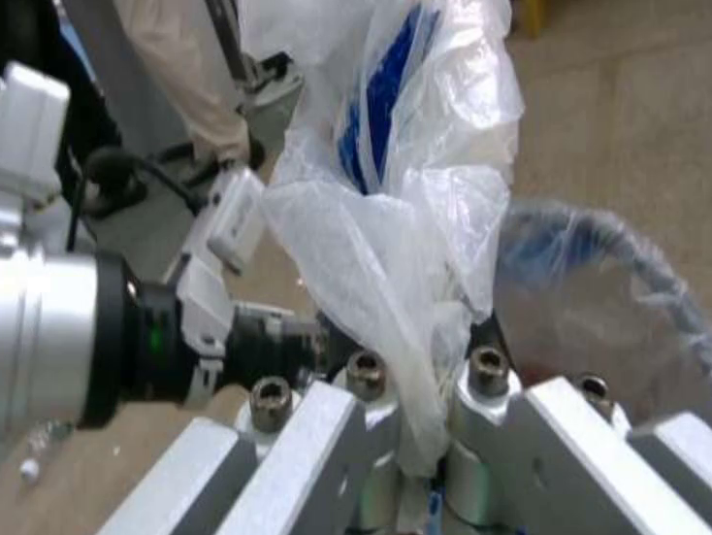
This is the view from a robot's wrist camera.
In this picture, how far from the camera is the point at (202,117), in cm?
154 cm
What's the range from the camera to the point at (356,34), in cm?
10 cm
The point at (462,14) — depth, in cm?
9 cm
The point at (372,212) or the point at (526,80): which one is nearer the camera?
the point at (372,212)
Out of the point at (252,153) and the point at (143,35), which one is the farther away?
the point at (252,153)
